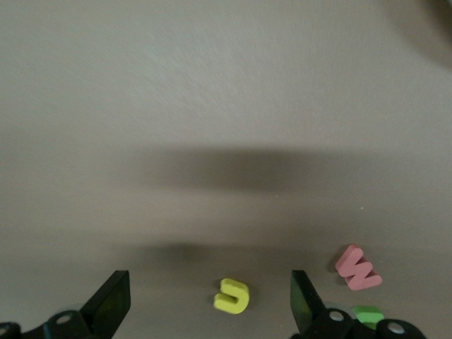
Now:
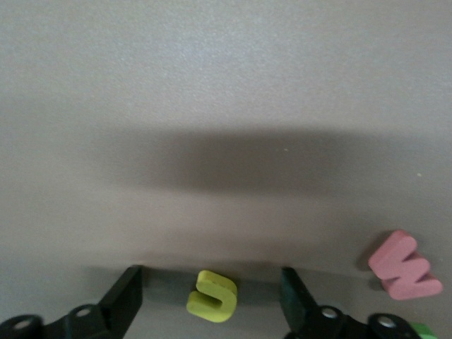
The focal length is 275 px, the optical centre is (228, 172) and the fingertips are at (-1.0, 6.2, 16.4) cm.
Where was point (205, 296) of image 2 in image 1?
[226, 295]
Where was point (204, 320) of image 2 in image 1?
[225, 313]
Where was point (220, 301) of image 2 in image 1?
[237, 298]
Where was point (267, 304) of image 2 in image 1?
[269, 298]
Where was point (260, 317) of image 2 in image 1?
[264, 308]
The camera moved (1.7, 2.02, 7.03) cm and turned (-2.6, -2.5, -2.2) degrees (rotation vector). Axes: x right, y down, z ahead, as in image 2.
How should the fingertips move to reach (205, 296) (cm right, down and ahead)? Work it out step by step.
Same point in image 1: (226, 295)
Lens distortion: small
Without the rotation = (226, 295) rotated by (2.6, 2.5, 2.2) degrees = (234, 280)
Disparity in x = 234 - 205 = 29 px
Pixels from centre = 234 - 228 = 6 px
Depth = (focal length * move right - pixels from centre * move ahead) / disparity = (275 * 1.7 - 6 * 7.03) / 29 = (467.5 - 42.18) / 29 = 425.32 / 29 = 14.7 cm
Right of the camera = (x - centre x) * depth / focal length = (205 - 228) * 14.7 / 275 = -1.2 cm
Down from the camera = (y - centre y) * depth / focal length = (296 - 172) * 14.7 / 275 = 6.6 cm
From the fingertips = (right, down, depth) - fingertips = (-1.2, 6.6, 14.7) - (-1.0, 6.2, 16.4) = (-0.2, 0.4, -1.7) cm
Would the fingertips close on that exact spot? yes
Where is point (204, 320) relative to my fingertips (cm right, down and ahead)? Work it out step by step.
Same point in image 1: (225, 313)
Lens distortion: small
Without the rotation = (225, 313) rotated by (2.6, 2.5, 2.2) degrees = (232, 298)
Disparity in x = 232 - 204 = 28 px
Pixels from centre = 232 - 228 = 4 px
Depth = (focal length * move right - pixels from centre * move ahead) / disparity = (275 * 1.7 - 4 * 7.03) / 28 = (467.5 - 28.12) / 28 = 439.38 / 28 = 15.7 cm
Right of the camera ~ -1.4 cm
Down from the camera ~ 8.6 cm
From the fingertips = (right, down, depth) - fingertips = (-1.4, 8.6, 15.7) - (-1.0, 6.2, 16.4) = (-0.4, 2.4, -0.7) cm
Would the fingertips close on that exact spot? no
